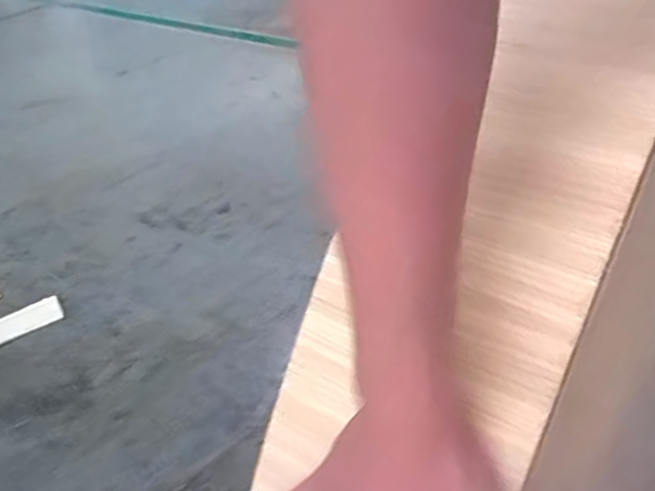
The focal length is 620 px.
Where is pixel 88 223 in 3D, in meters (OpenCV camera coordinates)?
(-0.431, -0.040, 1.115)

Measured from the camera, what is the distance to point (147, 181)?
1204 millimetres

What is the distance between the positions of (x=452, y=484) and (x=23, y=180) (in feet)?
4.11

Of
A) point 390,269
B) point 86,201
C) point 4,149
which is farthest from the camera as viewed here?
point 4,149

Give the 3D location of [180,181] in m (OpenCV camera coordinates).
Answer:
(-0.283, -0.123, 1.188)

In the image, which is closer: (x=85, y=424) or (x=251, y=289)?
(x=85, y=424)

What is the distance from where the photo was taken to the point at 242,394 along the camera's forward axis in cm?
74.0

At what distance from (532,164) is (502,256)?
0.175ft

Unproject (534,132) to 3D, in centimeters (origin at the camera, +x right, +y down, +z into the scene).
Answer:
(11.2, -6.1, 33.4)

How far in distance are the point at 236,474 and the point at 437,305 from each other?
46.8cm

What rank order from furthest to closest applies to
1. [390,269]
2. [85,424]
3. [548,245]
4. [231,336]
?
[231,336]
[85,424]
[548,245]
[390,269]

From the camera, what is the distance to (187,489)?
646 mm

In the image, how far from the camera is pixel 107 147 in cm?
131.1

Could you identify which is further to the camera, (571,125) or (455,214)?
(571,125)

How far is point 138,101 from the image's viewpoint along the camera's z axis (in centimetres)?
156.1

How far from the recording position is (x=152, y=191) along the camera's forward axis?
1165mm

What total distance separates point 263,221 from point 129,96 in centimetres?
77.0

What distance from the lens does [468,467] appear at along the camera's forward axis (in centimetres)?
28.6

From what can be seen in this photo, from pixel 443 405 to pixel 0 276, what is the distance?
3.069 feet

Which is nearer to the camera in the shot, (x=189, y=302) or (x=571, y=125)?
(x=571, y=125)

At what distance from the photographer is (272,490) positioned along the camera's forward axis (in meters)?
0.40

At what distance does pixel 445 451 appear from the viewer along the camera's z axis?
0.28 metres

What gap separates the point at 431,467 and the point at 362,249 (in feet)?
0.34
